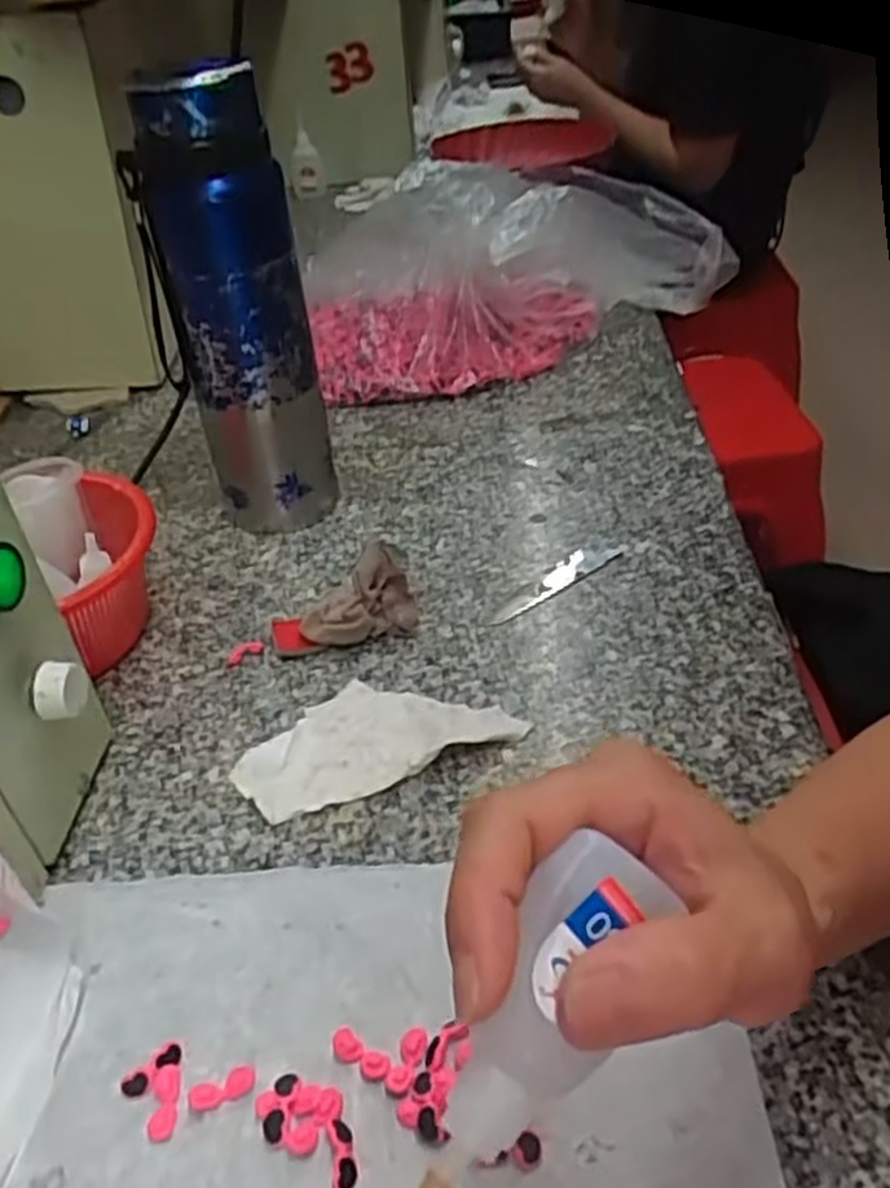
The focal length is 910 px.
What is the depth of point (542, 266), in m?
0.76
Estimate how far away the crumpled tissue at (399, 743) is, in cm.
46.6
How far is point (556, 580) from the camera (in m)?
0.56
